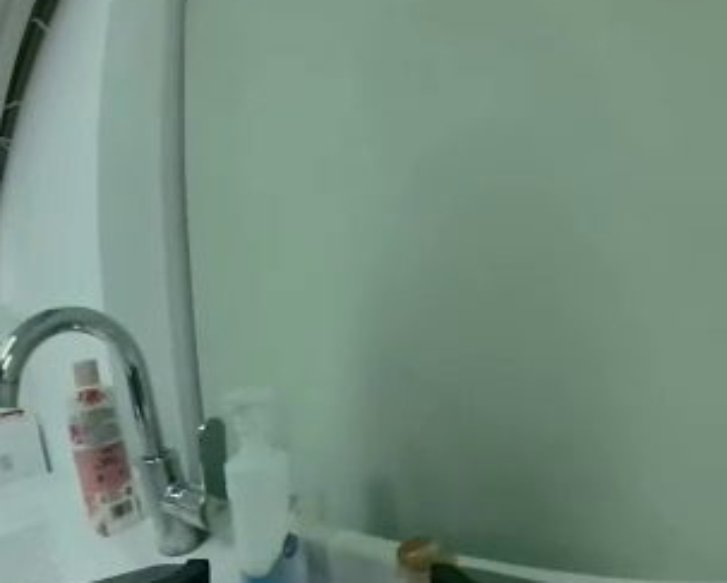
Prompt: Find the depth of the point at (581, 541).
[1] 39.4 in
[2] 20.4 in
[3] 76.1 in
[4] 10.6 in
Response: 4

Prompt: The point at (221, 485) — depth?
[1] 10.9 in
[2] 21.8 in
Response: 1

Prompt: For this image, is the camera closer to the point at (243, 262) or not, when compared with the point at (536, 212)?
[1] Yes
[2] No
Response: 2

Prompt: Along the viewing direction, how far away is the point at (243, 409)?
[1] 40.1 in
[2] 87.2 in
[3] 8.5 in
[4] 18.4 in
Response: 3

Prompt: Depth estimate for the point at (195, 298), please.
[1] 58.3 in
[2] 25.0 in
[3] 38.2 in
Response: 2

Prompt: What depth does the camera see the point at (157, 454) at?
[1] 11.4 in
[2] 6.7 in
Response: 1

